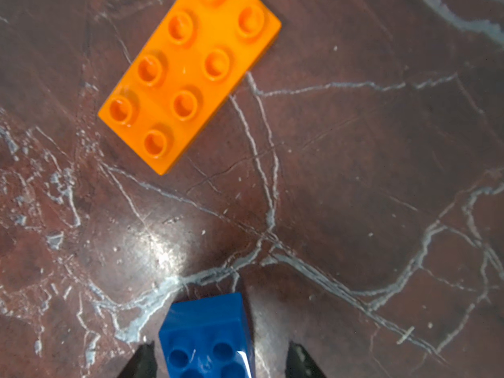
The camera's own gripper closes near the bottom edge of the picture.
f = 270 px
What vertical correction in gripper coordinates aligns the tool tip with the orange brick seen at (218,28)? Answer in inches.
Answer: up 3.8 in
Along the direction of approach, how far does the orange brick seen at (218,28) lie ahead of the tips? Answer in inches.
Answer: approximately 1.7 in
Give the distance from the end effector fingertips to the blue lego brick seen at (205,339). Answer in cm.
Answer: approximately 0.8 cm
